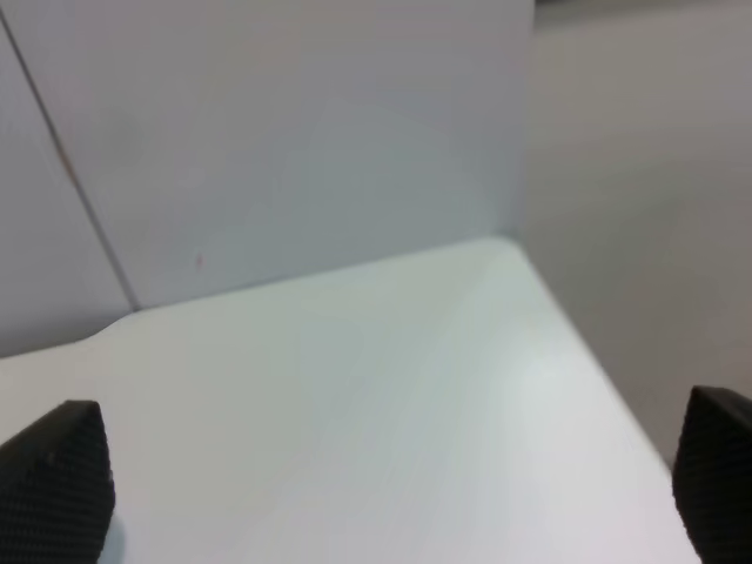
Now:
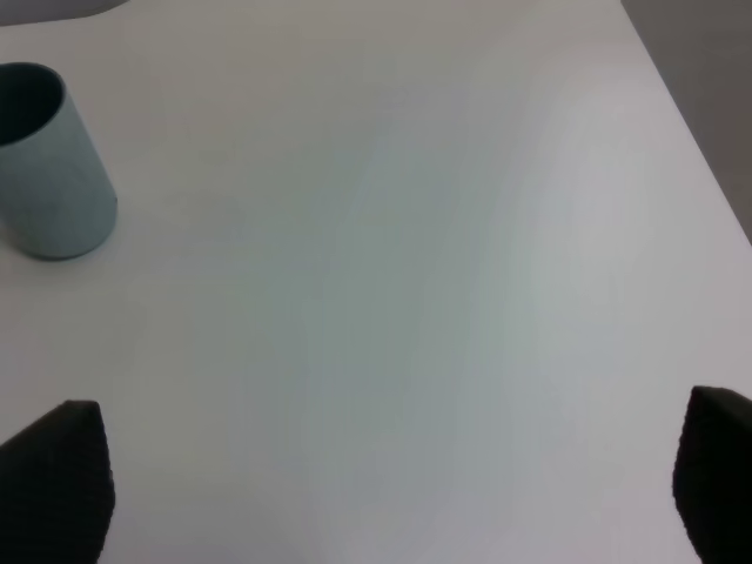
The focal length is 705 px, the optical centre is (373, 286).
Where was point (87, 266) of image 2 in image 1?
out of view
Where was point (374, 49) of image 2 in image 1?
[337, 342]
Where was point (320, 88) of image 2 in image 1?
[293, 387]
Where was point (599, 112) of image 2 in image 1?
[536, 385]
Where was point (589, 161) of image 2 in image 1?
[534, 437]
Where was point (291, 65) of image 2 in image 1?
[267, 366]
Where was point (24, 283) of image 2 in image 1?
out of view
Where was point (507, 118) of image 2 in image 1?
[458, 399]
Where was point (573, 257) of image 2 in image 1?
[534, 542]
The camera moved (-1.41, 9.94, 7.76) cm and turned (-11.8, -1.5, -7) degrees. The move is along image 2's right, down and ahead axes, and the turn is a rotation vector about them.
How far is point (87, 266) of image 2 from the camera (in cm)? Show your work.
In image 1: out of view, so can't triangulate
Depth by eye: about 43.1 cm
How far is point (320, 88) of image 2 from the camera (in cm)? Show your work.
In image 1: (293, 387)
Lens distortion: small
Without the rotation = (293, 387) rotated by (11.8, 1.5, 7) degrees = (309, 232)
Disparity in y = 232 - 88 = 144 px
Pixels from centre = 232 - 286 = -54 px
Depth = (focal length * move down - pixels from centre * move ahead) / disparity = (705 * 9.94 - (-54) * 7.76) / 144 = (7007.7 - (-419.04)) / 144 = 7426.74 / 144 = 51.6 cm
